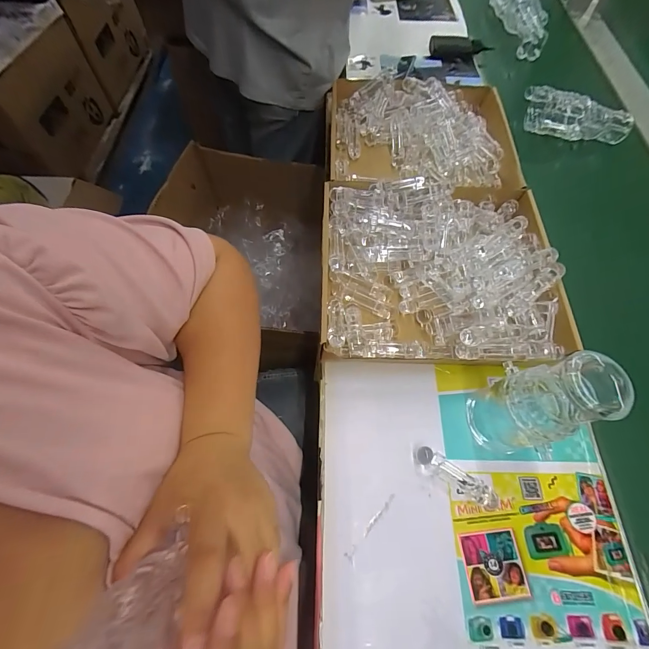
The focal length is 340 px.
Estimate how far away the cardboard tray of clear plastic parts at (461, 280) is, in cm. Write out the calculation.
Endpoints: (326, 272), (563, 274)
Real size ≈ 33.0 cm
Size in the image = √((563 - 326)² + (274 - 272)²) = 237 px
Depth = focal length × real size / size in the image = 340 × 33.0 / 237 = 47.3 cm
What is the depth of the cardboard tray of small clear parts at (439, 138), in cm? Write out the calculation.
Endpoints: (331, 130), (511, 140)
Real size ≈ 31.7 cm
Size in the image = √((511 - 331)² + (140 - 130)²) = 180 px
Depth = focal length × real size / size in the image = 340 × 31.7 / 180 = 59.9 cm
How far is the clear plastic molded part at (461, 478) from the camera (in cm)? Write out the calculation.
Endpoints: (412, 452), (499, 502)
Real size ≈ 11.4 cm
Size in the image = √((499 - 412)² + (502 - 452)²) = 100 px
Depth = focal length × real size / size in the image = 340 × 11.4 / 100 = 38.8 cm
